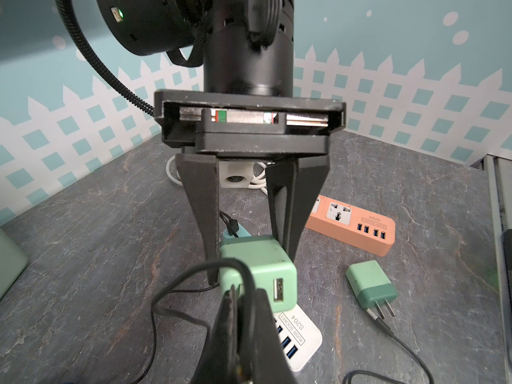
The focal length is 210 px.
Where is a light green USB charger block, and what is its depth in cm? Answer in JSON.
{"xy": [260, 251], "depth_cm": 12.2}
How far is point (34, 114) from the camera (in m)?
0.408
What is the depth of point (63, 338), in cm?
26.2
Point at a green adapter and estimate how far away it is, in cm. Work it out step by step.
Location: (375, 291)
Endpoints: (357, 299), (390, 280)
Apparent size = √((390 − 357)² + (299 − 280)²) = 38 px
True size ≈ 4.5 cm
Depth = focal length × true size ÷ apparent size = 210 × 4.5 ÷ 38 = 24.9 cm
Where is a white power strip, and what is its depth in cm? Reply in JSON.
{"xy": [300, 335], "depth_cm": 22.7}
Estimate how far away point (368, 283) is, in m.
0.264
